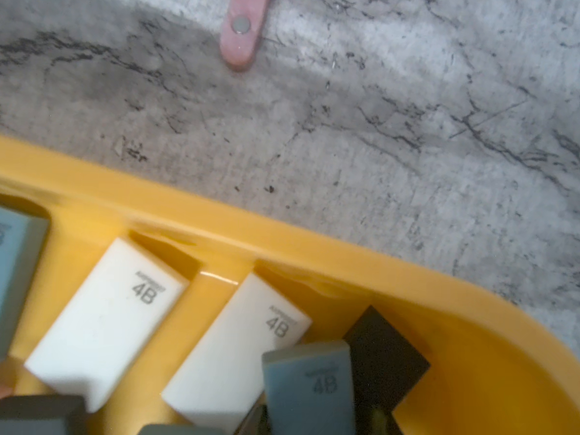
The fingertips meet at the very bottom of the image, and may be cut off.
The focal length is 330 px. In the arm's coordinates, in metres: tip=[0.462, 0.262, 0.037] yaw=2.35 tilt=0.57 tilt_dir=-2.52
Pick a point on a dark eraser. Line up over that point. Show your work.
Dark eraser: at (31, 428)
Going straight down, the gripper lands at: (324, 426)
Error right in the picture ≈ -0.079 m
Error up in the picture ≈ 0.001 m
Picture right, in the arm's axes = (cos(yaw), sin(yaw)) = (cos(2.35), sin(2.35)) = (-0.703, 0.711)
Picture up, in the arm's axes = (-sin(yaw), cos(yaw)) = (-0.711, -0.703)
Move = error right * picture right + error up * picture up = -0.079 * (-0.703, 0.711) + 0.001 * (-0.711, -0.703) = (0.055, -0.057) m
New position = tip + move = (0.462, 0.262) + (0.055, -0.057) = (0.517, 0.205) m
Distance to move = sqrt(0.055^2 + (-0.057)^2) = 0.079 m
Lined up to begin with (within 0.02 m)? 0.079 >= 0.02, so no
